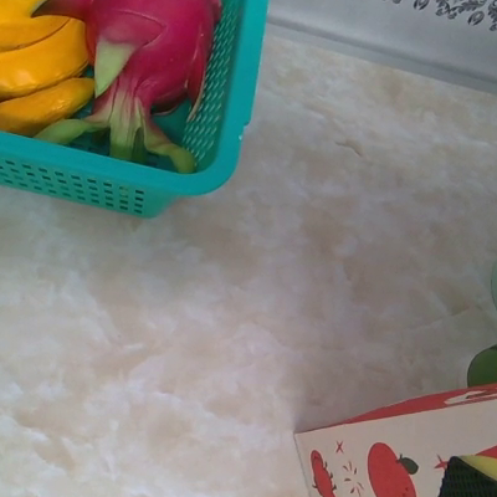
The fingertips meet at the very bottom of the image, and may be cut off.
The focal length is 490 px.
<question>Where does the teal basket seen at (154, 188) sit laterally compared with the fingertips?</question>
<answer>Left 2.7 centimeters.</answer>
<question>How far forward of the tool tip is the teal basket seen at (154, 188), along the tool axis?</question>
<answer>20.7 centimeters.</answer>
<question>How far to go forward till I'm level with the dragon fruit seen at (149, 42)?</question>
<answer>30.4 centimeters.</answer>
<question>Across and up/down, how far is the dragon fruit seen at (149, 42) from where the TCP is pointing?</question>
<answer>Left 3.6 centimeters / up 8.3 centimeters.</answer>
